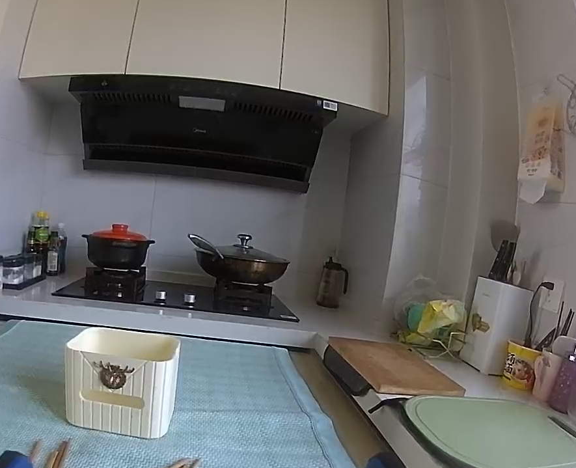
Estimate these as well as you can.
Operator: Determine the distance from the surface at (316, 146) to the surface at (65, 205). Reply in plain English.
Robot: It comes to 104 cm.
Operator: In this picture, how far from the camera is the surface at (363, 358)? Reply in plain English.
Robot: Close to 85 cm.
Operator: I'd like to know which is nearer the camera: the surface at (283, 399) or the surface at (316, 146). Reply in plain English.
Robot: The surface at (283, 399), it seems.
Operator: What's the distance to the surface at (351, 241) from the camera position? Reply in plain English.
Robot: I'd estimate 159 cm.
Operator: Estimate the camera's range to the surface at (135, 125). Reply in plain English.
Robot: It's 138 cm away.
